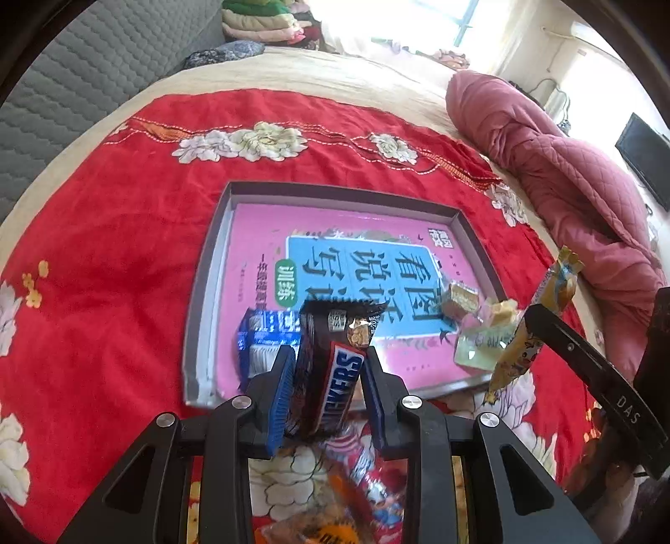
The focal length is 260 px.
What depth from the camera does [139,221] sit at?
0.213m

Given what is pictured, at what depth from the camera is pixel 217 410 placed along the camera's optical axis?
7.3 centimetres

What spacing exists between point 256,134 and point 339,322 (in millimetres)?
373

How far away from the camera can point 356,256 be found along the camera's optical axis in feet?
0.857

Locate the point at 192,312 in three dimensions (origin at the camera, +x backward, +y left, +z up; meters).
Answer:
(-0.165, 0.098, -0.018)

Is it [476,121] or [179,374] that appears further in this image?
[476,121]

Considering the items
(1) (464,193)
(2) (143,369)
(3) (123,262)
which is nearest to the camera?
(2) (143,369)

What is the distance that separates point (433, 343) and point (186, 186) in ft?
1.058

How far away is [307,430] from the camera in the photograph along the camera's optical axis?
0.116m

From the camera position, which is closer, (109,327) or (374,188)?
(109,327)

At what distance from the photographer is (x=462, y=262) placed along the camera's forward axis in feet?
0.971

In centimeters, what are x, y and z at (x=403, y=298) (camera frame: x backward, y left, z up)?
(-24.4, -7.1, -1.2)

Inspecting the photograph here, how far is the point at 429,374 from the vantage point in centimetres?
20.6

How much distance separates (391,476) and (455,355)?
0.416 feet

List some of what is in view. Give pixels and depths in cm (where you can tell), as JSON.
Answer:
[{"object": "red flowered cloth", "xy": [105, 251]}, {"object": "pale green packet", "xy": [486, 339], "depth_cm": 21.4}, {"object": "grey tray", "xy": [205, 293], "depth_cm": 19.2}, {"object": "blue wrapped snack", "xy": [264, 339], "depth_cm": 16.9}, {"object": "pink quilt", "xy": [586, 197]}]

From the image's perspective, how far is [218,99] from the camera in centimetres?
40.2

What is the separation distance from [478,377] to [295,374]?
17.9cm

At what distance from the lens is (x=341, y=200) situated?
28.9 cm
